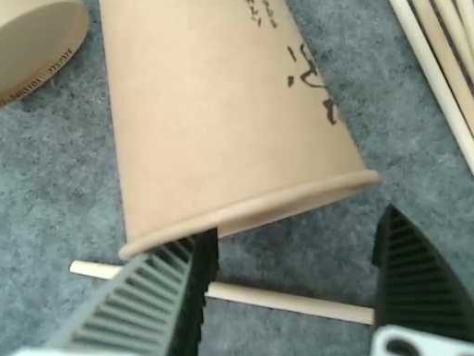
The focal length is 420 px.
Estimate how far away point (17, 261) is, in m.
0.16
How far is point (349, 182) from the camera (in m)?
0.09
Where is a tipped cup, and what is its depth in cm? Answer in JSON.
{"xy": [213, 99], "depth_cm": 9.7}
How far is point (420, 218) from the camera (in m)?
0.17
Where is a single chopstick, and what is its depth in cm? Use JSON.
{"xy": [286, 304], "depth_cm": 16.0}
